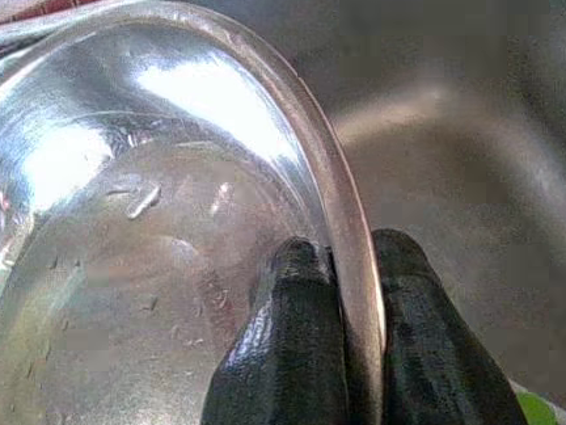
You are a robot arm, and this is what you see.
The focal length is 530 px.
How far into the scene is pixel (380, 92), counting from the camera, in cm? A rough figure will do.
It's 34 centimeters away.

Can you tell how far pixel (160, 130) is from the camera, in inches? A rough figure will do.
It's about 6 inches away.

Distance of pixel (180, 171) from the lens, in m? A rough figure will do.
About 0.15 meters.

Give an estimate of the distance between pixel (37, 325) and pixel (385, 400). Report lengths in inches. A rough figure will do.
It's about 5 inches.

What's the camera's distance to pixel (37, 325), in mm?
Pixel (37, 325) sits about 164 millimeters away.

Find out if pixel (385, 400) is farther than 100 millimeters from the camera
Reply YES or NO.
NO

